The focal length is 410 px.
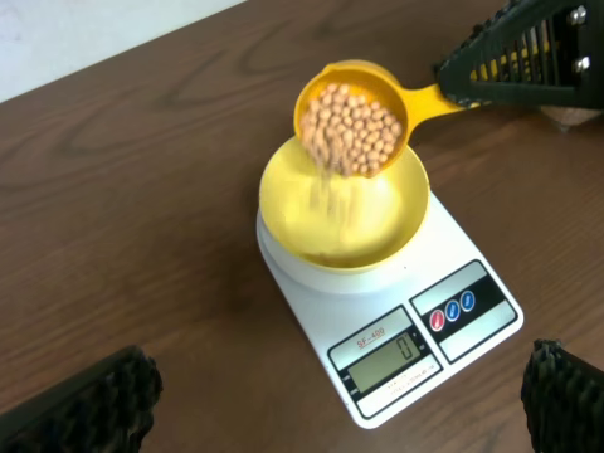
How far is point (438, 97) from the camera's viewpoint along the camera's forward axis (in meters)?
0.204

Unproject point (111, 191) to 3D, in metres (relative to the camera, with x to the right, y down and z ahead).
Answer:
(-0.180, -0.033, 0.407)

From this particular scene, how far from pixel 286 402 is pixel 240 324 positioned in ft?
0.231

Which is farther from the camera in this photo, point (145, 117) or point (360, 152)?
point (145, 117)

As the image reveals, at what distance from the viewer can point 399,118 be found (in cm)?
21.4

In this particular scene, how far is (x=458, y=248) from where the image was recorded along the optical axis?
321 mm

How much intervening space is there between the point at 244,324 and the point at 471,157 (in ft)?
0.851

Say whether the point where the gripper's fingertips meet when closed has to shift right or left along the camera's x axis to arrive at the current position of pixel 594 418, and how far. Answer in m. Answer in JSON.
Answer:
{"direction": "right", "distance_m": 0.046}

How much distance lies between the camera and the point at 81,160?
0.427 meters

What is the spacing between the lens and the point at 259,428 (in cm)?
29.8

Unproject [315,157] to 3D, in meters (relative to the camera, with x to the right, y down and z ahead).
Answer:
(0.008, -0.039, 0.231)

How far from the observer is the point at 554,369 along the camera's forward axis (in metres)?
0.084

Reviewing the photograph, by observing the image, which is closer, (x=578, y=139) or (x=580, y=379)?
(x=580, y=379)

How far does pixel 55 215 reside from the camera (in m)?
0.401

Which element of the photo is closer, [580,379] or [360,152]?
[580,379]

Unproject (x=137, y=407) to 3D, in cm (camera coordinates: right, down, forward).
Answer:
(-3.8, 4.2, 9.9)

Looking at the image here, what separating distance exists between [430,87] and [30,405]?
20.0 centimetres

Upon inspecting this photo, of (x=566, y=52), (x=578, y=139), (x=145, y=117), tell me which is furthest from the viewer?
(x=145, y=117)

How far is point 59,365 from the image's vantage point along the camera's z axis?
336mm

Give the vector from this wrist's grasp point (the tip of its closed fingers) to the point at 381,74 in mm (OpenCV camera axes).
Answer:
(33, -113, 115)

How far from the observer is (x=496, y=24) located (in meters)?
0.181

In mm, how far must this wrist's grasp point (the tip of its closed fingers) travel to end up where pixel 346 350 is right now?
211

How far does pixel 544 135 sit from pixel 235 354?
355 millimetres

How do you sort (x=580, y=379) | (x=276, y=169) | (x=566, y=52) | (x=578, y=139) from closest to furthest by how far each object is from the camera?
(x=580, y=379), (x=566, y=52), (x=276, y=169), (x=578, y=139)

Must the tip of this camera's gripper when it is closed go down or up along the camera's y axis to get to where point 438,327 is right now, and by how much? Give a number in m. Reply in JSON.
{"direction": "down", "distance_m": 0.043}

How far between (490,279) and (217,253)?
22.9 cm

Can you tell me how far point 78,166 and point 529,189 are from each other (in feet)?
1.429
